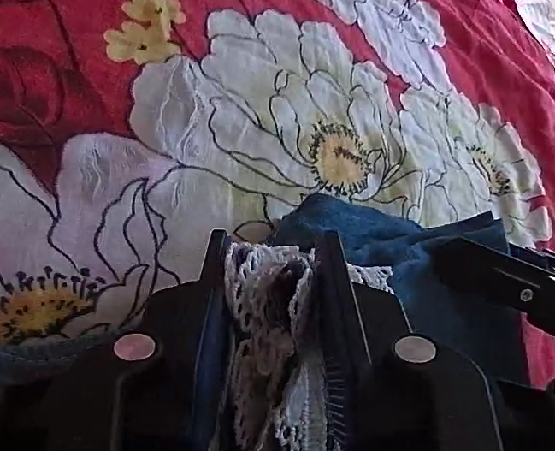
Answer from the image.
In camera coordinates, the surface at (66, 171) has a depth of 0.152 metres.
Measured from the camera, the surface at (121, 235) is 0.156 metres away.
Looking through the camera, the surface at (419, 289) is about 0.189 metres away.
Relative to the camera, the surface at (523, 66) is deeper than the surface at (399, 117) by 0.184 metres.
